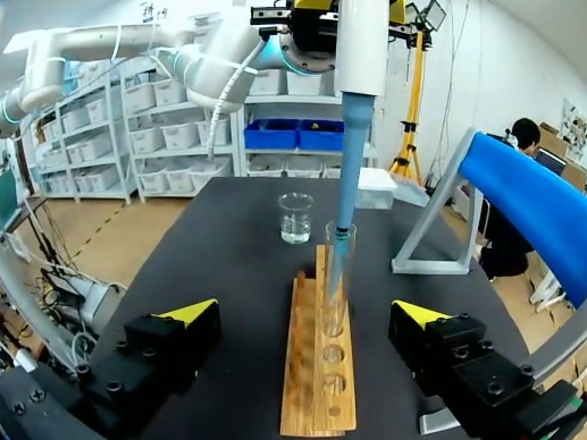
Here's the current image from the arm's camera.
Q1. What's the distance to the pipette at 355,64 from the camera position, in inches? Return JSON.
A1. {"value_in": 3.6}

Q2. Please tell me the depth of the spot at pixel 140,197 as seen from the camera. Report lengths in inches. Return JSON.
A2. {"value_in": 91.0}

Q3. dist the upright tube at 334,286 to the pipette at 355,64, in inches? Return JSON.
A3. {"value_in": 5.8}

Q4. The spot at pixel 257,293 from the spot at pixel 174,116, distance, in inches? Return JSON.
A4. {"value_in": 97.9}

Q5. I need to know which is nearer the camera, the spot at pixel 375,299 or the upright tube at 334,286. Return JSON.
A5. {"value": "upright tube at 334,286"}

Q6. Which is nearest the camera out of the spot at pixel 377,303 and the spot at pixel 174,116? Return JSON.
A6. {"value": "spot at pixel 377,303"}

